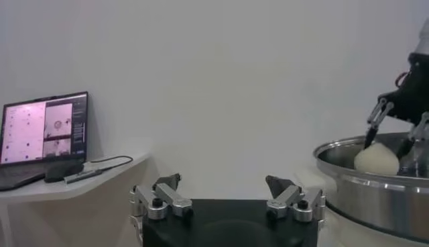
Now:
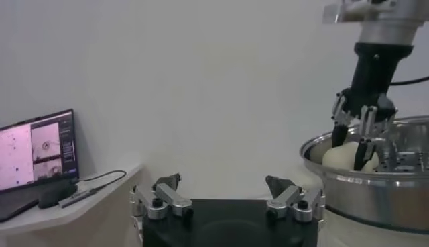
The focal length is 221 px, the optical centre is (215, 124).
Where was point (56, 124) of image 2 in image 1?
[70, 105]
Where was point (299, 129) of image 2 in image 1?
[310, 136]
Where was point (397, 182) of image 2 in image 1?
[418, 188]
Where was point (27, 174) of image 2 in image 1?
[36, 150]
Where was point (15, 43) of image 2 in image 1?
[41, 23]
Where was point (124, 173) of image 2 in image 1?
[131, 159]
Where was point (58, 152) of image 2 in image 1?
[69, 132]
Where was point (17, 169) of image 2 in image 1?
[27, 144]
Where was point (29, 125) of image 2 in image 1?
[44, 103]
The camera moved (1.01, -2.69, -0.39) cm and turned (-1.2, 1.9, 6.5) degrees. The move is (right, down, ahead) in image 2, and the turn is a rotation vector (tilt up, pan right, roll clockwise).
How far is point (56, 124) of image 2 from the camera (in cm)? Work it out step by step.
Match in image 1: (70, 105)
Lens distortion: small
Without the rotation = (70, 105) rotated by (1.2, -1.9, -6.5) degrees = (58, 117)
Disparity in y = 117 - 124 = -7 px, too small to triangulate
Depth by eye ≈ 80.9 cm
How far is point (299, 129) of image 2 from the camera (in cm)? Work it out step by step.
Match in image 1: (310, 136)
Lens distortion: small
Without the rotation = (310, 136) rotated by (1.2, -1.9, -6.5) degrees = (302, 121)
Disparity in y = 121 - 129 = -8 px, too small to triangulate
Depth by eye ≈ 70.3 cm
